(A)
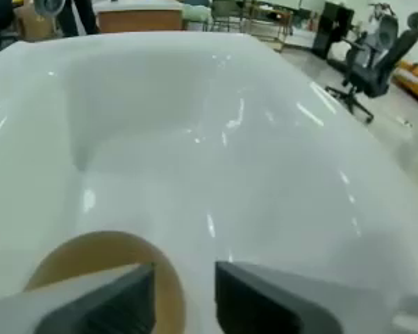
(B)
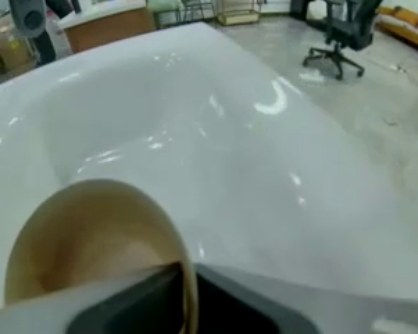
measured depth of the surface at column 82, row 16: 0.8 m
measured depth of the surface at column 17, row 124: 0.2 m
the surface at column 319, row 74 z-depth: 1.9 m
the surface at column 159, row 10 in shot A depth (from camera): 0.8 m
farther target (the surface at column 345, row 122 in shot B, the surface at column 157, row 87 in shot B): the surface at column 345, row 122 in shot B
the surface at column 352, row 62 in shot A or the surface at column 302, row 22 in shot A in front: the surface at column 352, row 62 in shot A
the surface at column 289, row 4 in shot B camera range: 3.5 m
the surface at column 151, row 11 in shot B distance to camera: 2.5 m
